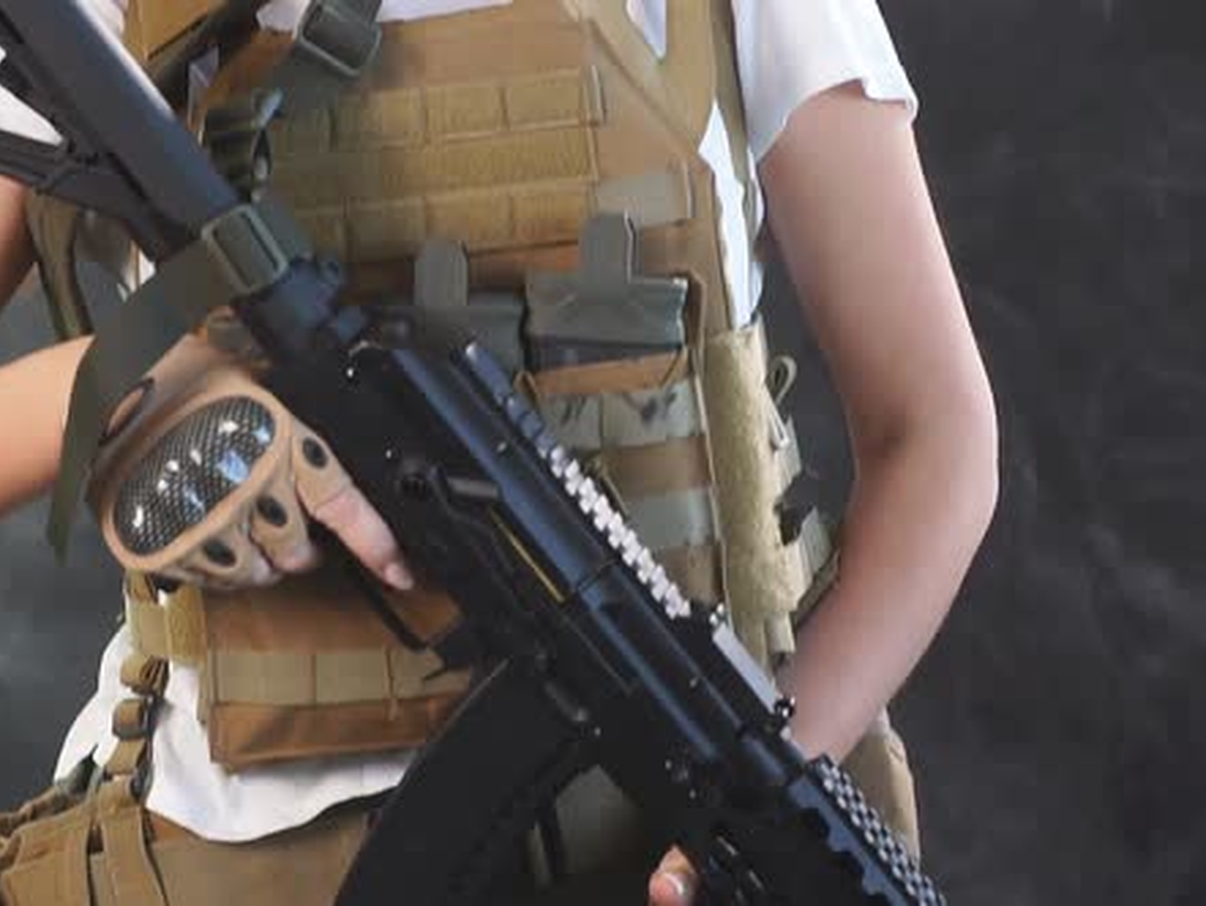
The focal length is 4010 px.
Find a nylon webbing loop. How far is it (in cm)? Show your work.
Location: (162, 326)
Edge pixels: (50, 541), (271, 200)
Apparent span = √((271 − 50)² + (541 − 200)²) = 406 px
Physical span ≈ 18.4 cm
Distance = focal length × physical span / apparent span = 4010 × 18.4 / 406 = 181.7 cm
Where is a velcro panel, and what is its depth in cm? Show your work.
Location: (437, 167)
Edge pixels: (274, 184), (590, 151)
Apparent span = √((590 − 274)² + (184 − 151)²) = 318 px
Physical span ≈ 15.1 cm
Distance = focal length × physical span / apparent span = 4010 × 15.1 / 318 = 190.4 cm
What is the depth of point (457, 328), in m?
1.855
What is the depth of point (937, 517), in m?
1.993
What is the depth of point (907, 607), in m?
1.995
